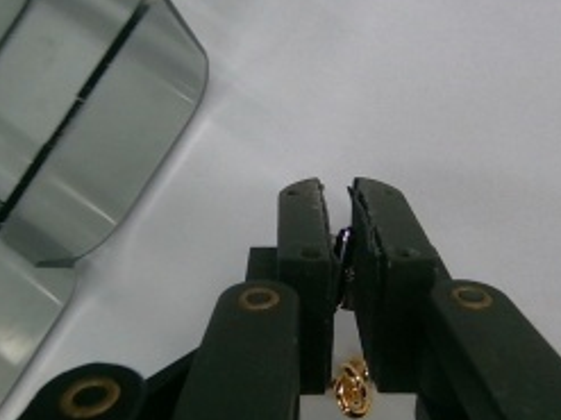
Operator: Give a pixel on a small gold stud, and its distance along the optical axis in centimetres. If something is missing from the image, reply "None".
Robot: (350,384), 11 centimeters
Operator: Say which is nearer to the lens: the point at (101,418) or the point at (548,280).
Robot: The point at (101,418).
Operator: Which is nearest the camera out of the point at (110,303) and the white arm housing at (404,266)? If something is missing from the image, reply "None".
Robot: None
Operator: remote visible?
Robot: No.
